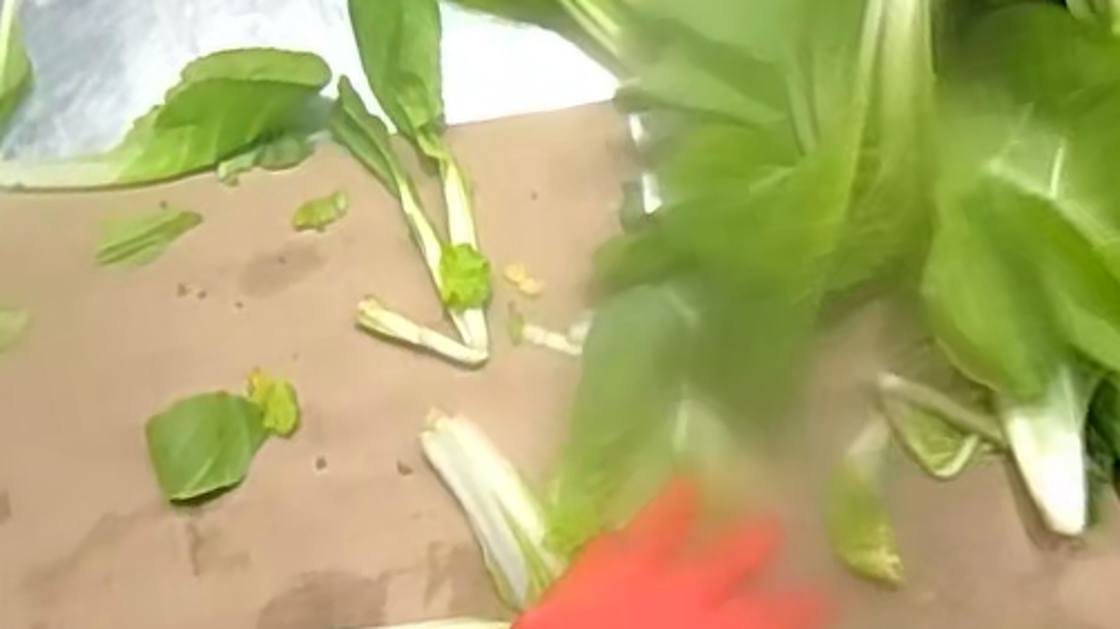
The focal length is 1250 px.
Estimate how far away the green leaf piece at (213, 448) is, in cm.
45.3
